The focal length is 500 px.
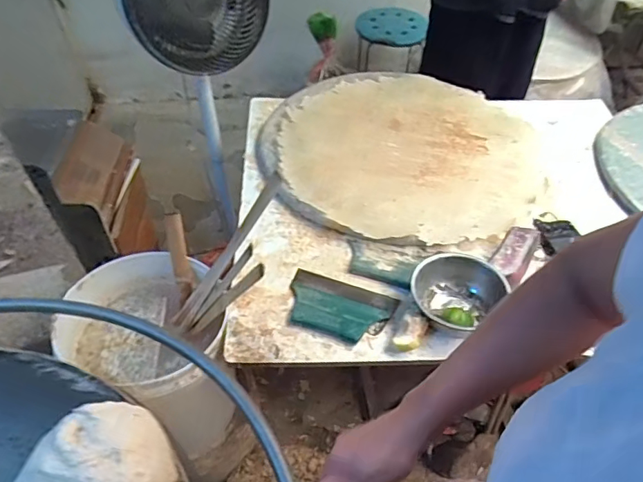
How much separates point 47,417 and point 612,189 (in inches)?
44.47

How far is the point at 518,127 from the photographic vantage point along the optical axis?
1.21 m

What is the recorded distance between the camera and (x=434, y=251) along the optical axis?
3.153 feet

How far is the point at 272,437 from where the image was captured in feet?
1.79

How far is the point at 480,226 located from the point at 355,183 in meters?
0.28

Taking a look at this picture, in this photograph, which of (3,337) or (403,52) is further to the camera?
(403,52)

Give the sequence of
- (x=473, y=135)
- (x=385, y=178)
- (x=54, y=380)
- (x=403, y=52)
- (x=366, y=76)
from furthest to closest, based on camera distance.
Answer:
(x=403, y=52)
(x=366, y=76)
(x=473, y=135)
(x=385, y=178)
(x=54, y=380)

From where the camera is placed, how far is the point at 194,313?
91.5 centimetres

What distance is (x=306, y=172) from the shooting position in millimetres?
1099

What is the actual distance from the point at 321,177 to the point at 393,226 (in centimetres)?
20.8

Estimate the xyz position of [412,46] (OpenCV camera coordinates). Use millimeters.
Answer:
(386, -809, 2151)

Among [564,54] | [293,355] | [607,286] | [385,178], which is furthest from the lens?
[564,54]

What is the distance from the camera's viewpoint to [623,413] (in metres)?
0.23

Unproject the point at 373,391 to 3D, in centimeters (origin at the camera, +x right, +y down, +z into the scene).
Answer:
(15.8, 45.8, 147.5)

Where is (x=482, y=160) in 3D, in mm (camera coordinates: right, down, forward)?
(362, -178, 1118)

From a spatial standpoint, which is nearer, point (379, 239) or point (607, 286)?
point (607, 286)

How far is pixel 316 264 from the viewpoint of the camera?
0.96 meters

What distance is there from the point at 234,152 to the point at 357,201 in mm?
1378

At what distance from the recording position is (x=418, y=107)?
1.27 m

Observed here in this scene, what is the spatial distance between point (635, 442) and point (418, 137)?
1.04 m

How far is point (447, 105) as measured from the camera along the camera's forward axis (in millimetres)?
1283

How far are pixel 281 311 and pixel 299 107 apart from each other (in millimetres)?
603

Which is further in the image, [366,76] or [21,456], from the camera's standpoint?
[366,76]
